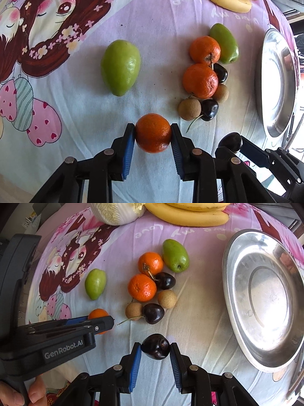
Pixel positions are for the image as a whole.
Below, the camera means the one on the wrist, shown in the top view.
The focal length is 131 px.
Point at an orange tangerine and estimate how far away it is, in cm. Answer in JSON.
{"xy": [153, 132], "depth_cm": 10.5}
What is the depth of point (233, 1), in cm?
14.8
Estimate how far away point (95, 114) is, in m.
0.13
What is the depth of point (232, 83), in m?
0.17
